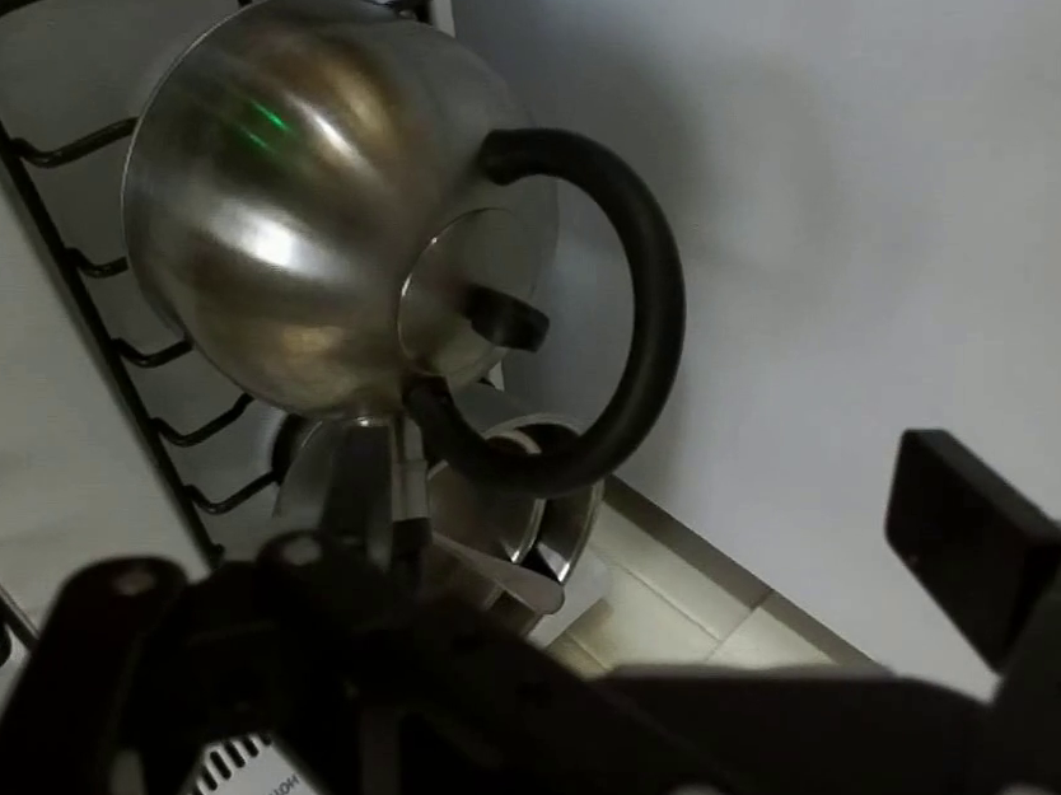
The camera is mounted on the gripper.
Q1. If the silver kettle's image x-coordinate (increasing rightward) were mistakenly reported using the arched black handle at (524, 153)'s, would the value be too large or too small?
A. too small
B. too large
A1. B.

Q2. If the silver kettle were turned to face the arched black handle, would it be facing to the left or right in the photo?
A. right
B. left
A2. A.

